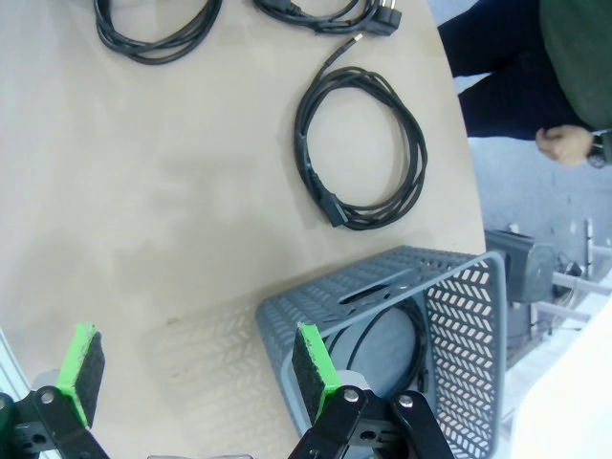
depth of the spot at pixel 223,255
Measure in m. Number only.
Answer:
0.324
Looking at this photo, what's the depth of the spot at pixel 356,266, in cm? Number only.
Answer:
36.4
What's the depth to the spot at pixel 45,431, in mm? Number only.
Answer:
68
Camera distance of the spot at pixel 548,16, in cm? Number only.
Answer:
41.9
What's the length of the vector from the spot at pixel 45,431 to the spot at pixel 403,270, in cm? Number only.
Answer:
29.2
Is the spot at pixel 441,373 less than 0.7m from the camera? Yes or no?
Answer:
yes
